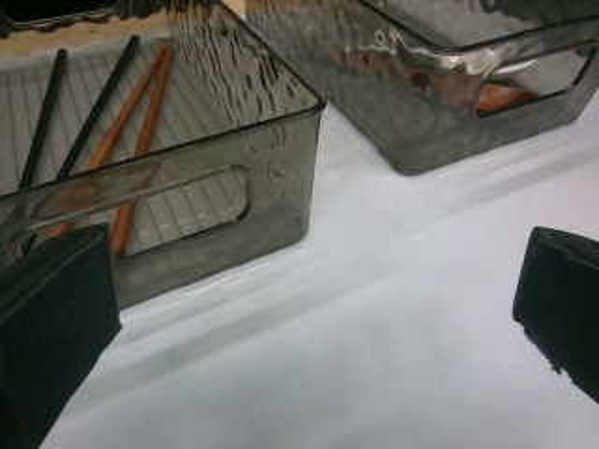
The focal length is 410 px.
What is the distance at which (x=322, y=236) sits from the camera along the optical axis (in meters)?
0.211

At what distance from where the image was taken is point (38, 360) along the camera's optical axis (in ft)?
0.200

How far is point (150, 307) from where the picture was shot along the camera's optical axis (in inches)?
7.01

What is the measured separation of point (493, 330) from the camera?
0.592 ft

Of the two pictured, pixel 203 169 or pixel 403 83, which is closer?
pixel 203 169

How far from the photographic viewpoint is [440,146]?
235mm

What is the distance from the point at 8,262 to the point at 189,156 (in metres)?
0.067

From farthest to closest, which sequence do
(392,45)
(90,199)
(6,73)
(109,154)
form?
(6,73)
(109,154)
(392,45)
(90,199)

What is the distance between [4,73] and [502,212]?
36.5 centimetres

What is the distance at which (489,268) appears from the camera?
0.665 ft

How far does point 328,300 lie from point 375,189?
3.12 inches

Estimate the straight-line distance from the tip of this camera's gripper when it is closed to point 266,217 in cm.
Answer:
6.8

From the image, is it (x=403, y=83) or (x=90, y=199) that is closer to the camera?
(x=90, y=199)

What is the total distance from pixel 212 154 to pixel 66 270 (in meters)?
0.079

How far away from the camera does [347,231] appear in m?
0.215

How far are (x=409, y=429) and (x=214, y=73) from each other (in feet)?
0.758

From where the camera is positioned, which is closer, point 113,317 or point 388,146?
point 113,317

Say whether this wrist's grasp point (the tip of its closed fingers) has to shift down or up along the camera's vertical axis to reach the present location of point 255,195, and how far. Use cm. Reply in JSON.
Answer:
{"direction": "up", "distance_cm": 2.0}

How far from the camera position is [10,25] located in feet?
0.960

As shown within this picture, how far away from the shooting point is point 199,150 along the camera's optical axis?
13.6 centimetres

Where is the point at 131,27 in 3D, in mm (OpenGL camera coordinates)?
(-141, 167, -334)

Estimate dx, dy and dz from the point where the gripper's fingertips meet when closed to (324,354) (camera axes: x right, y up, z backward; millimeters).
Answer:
(7, -46, -55)

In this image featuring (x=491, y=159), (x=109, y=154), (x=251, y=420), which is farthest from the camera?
(x=491, y=159)

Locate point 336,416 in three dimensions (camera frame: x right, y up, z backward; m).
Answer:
(0.014, -0.072, -0.153)

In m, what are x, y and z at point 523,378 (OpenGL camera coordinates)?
(0.090, -0.062, -0.167)

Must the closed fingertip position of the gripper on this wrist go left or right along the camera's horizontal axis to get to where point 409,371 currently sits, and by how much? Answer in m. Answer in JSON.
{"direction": "right", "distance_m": 0.041}

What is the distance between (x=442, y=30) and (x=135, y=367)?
36.9cm
